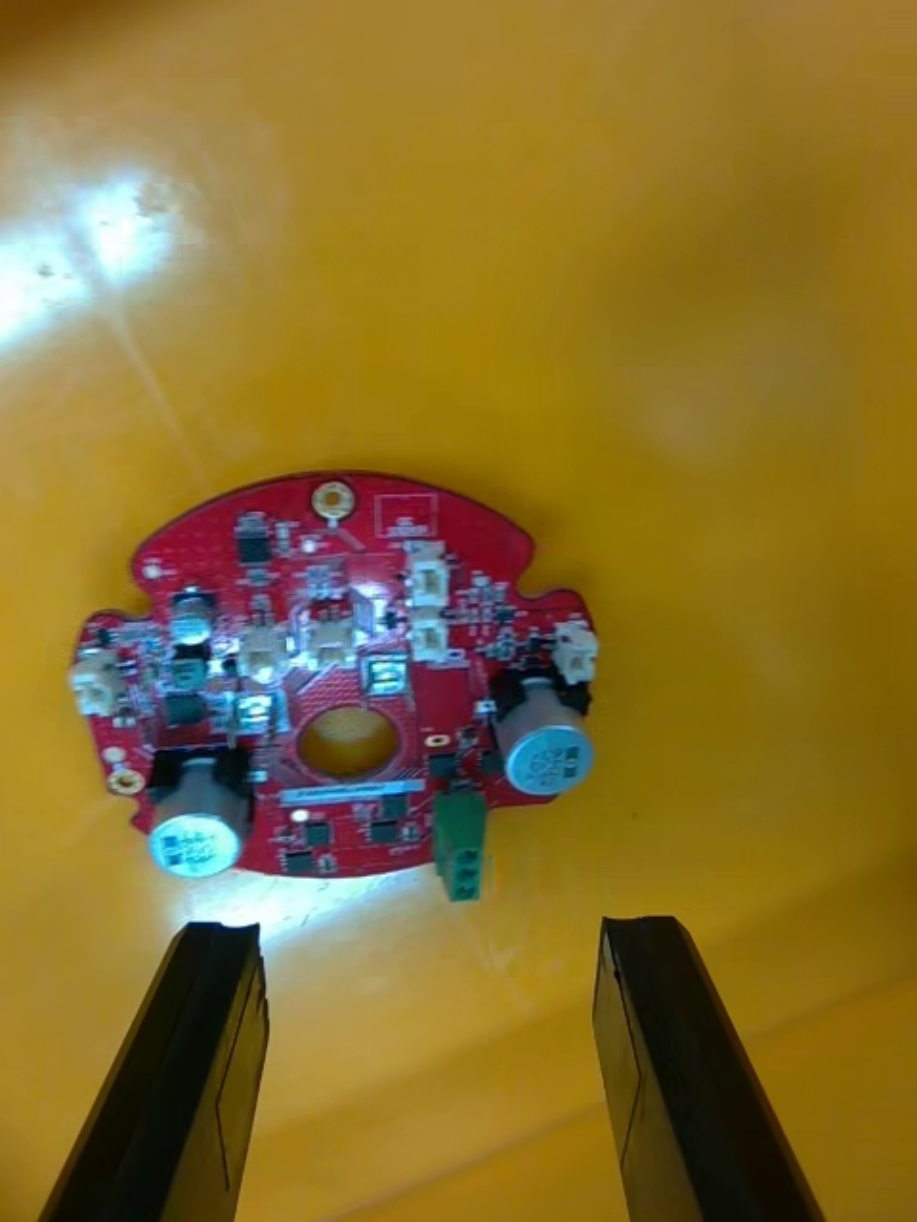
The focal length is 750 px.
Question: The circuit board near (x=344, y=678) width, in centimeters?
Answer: 8.9 cm.

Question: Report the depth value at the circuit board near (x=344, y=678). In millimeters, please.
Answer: 134 mm.

